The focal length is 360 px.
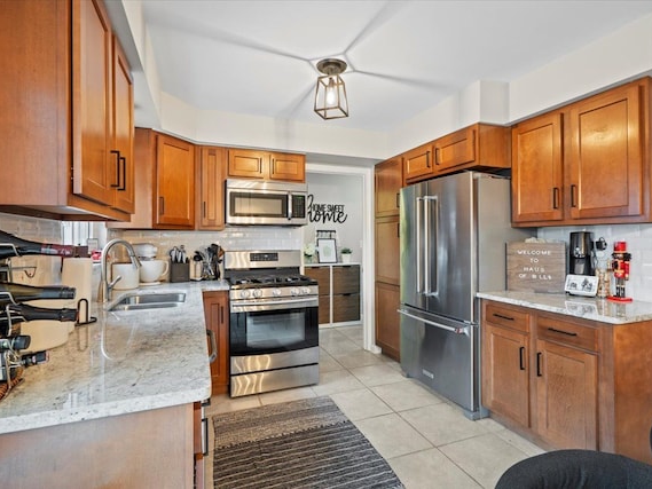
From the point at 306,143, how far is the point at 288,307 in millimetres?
1592

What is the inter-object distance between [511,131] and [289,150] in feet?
6.33

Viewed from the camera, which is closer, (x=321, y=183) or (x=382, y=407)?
(x=382, y=407)

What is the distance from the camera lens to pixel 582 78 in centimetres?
222

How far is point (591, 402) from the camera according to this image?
6.35ft

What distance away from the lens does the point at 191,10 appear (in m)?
1.85

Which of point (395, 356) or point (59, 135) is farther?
point (395, 356)

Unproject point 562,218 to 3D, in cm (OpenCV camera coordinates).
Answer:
(157, -18, 242)

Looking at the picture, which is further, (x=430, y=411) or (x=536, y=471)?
(x=430, y=411)

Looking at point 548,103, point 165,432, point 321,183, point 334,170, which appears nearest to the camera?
point 165,432

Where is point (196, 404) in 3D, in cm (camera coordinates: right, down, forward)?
(-42, 52, 119)

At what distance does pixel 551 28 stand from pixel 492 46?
0.31m

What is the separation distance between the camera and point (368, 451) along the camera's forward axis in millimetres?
2241

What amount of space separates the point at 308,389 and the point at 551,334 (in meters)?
1.95

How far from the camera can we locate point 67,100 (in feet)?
3.17

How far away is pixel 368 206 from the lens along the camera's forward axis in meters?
4.22

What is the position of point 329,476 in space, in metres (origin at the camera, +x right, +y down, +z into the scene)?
(0.02, 1.29, 2.02)

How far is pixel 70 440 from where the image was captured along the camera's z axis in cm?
87

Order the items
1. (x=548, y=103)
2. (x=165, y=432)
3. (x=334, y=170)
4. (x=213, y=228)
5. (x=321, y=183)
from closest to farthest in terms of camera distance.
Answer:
(x=165, y=432)
(x=548, y=103)
(x=213, y=228)
(x=334, y=170)
(x=321, y=183)

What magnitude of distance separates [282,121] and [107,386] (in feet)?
9.67

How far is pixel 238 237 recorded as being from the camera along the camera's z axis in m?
3.72

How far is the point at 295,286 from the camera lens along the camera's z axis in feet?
10.6

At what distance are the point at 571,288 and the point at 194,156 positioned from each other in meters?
3.13
